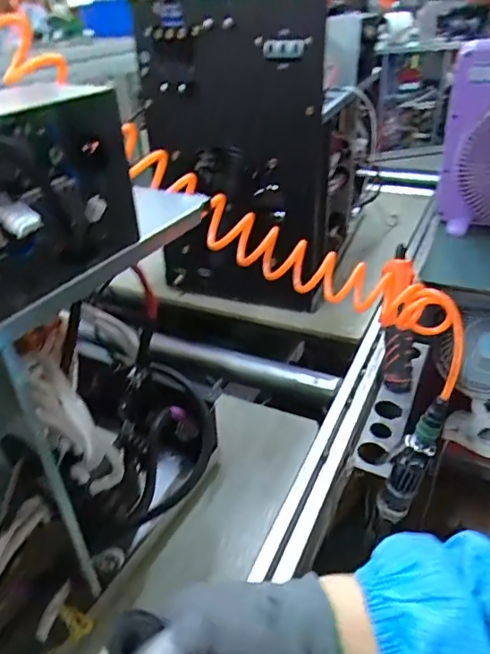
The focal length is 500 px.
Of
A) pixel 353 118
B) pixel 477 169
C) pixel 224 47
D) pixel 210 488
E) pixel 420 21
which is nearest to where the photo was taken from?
pixel 210 488

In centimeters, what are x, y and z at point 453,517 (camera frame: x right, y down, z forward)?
(47.1, 43.0, 113.2)

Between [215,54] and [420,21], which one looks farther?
[420,21]

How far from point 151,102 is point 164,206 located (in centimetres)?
37.1

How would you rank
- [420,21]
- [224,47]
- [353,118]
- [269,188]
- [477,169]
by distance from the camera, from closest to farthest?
1. [224,47]
2. [269,188]
3. [353,118]
4. [477,169]
5. [420,21]

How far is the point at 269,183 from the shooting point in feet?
2.431

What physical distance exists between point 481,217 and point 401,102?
601 mm

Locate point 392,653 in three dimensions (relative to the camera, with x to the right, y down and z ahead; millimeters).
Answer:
(96, 212, 326)

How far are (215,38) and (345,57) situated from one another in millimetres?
231

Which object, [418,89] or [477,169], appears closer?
[477,169]

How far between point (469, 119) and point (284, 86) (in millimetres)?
426

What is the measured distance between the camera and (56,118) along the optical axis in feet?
1.089

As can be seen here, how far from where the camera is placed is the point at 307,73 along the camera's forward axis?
0.653 m

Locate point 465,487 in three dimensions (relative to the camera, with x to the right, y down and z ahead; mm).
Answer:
(485, 353, 1106)

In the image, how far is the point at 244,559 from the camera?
1.684 feet

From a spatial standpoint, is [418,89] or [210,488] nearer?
[210,488]

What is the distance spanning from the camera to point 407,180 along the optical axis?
1.397 meters

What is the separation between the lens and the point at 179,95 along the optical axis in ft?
2.367

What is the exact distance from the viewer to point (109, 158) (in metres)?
0.344

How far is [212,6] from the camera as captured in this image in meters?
0.628

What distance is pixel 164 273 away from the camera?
0.928 m

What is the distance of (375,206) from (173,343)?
21.98 inches

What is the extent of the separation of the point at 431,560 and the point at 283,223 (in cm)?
56.2
